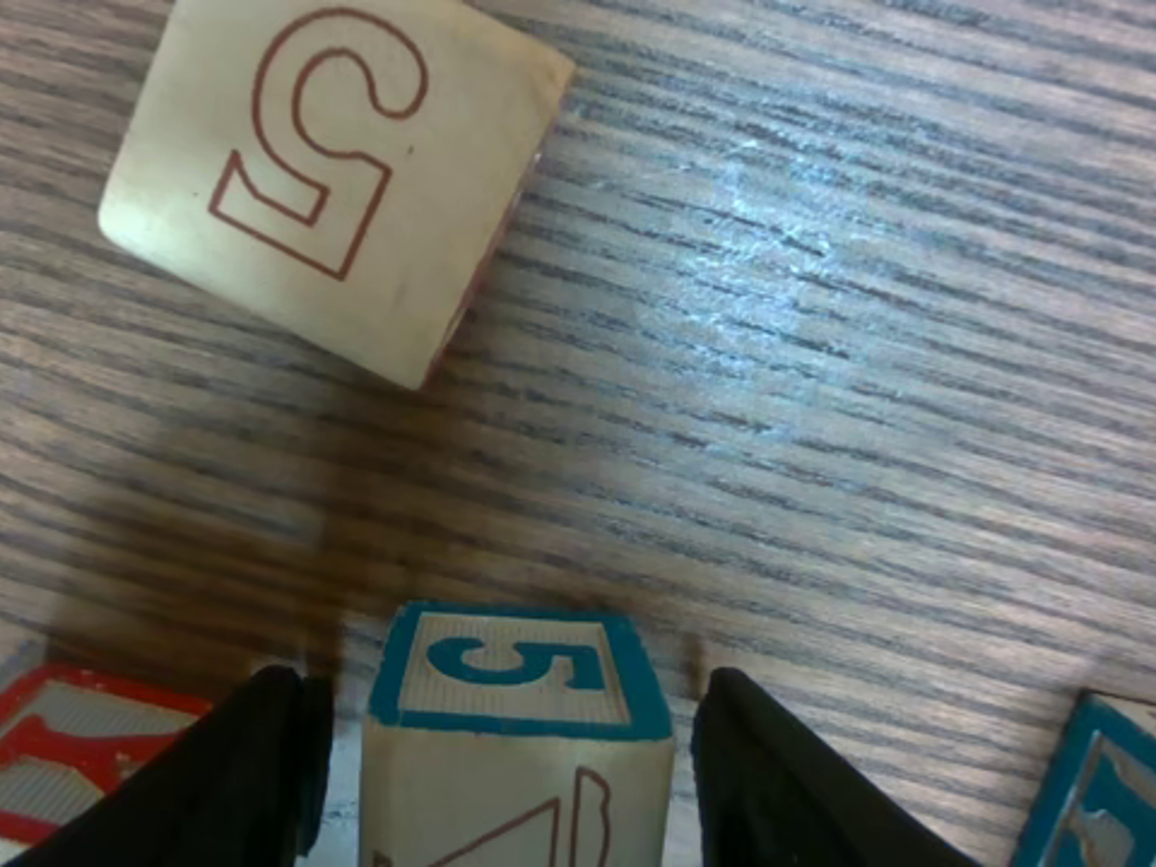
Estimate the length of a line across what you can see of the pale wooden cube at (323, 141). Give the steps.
Physical size ≈ 3.0 cm
Opposite edges: (154, 59), (501, 228)
Size in the image = √((501 − 154)² + (228 − 59)²) = 386 px
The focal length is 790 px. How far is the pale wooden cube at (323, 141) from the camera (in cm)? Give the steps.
Depth = focal length × physical size ÷ size in the image = 790 × 3.0 ÷ 386 = 6.1 cm
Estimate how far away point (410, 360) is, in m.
0.066
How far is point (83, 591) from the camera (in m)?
0.103
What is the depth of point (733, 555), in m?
0.099
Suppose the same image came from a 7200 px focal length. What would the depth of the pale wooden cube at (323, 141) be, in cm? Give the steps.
Depth = focal length × physical size ÷ size in the image = 7200 × 3.0 ÷ 386 = 56.0 cm
